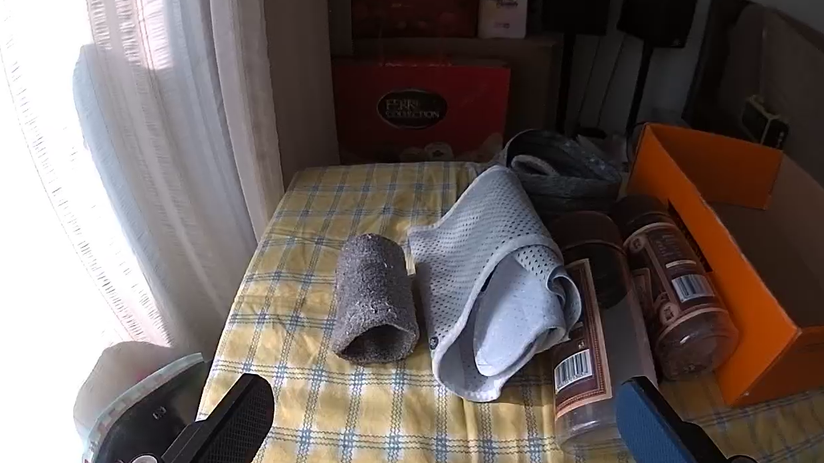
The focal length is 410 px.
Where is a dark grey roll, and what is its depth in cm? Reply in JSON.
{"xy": [375, 305], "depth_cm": 25.2}
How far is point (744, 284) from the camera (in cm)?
23.0
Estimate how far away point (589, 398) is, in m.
0.197
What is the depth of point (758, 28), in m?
0.687
